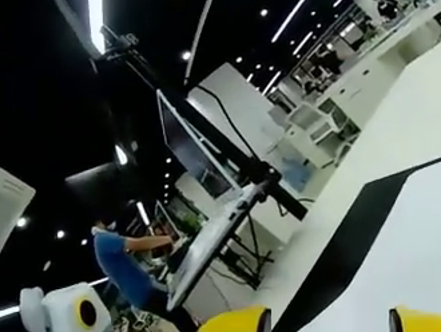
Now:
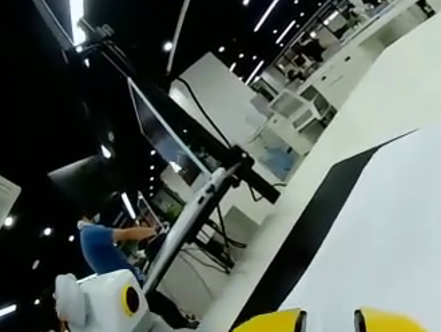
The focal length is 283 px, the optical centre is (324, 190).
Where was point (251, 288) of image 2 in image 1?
[284, 306]
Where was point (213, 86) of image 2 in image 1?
[232, 96]
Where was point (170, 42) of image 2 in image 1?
[188, 51]
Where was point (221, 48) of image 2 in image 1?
[238, 59]
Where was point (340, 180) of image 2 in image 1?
[374, 200]
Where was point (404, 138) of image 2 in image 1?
[440, 162]
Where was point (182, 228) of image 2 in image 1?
[212, 242]
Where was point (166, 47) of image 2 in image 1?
[184, 56]
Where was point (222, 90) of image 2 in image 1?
[240, 101]
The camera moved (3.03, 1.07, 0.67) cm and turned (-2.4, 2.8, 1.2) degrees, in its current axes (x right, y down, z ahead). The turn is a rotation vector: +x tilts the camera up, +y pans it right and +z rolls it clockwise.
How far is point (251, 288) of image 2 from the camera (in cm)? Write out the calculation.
In image 1: (284, 306)
Lens distortion: too large to triangulate
Estimated depth ~ 37.3 cm
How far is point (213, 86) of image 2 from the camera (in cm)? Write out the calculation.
In image 1: (232, 96)
Lens distortion: too large to triangulate
Estimated depth ~ 425.5 cm
